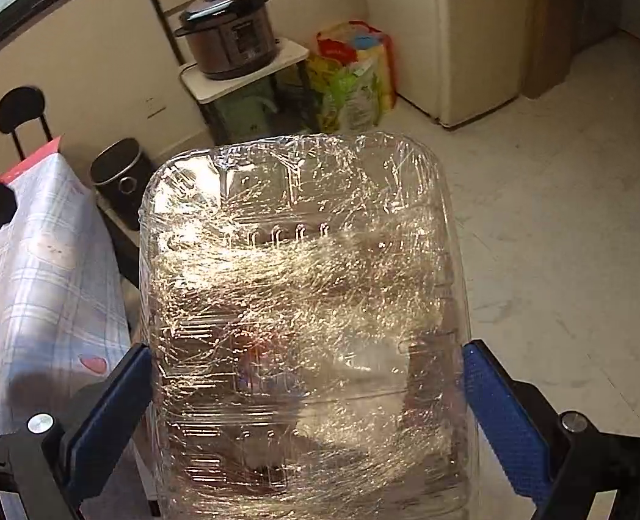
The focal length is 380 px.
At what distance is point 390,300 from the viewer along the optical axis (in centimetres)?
10.9

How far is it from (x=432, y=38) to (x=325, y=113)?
0.503 m

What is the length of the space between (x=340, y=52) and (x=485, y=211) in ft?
2.719

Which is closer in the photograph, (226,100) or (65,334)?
(65,334)

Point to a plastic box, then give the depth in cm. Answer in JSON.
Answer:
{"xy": [307, 351], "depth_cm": 10.4}

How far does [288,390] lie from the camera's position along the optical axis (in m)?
0.101

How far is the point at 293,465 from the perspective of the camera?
0.316 feet

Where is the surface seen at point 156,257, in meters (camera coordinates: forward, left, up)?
(0.108, 0.050, 0.000)

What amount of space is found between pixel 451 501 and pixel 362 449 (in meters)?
0.036

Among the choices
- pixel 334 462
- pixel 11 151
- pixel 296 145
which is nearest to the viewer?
pixel 334 462

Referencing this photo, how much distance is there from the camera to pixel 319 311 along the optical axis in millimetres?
106

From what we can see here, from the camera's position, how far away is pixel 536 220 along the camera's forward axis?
3.511 feet

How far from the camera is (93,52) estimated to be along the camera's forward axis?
1.022m

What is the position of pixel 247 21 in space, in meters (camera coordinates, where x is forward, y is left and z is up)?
(0.900, 0.202, 0.677)

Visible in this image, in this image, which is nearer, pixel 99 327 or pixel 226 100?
pixel 99 327

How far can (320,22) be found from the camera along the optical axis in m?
1.382

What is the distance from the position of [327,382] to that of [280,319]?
0.88 inches

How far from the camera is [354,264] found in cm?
11.0
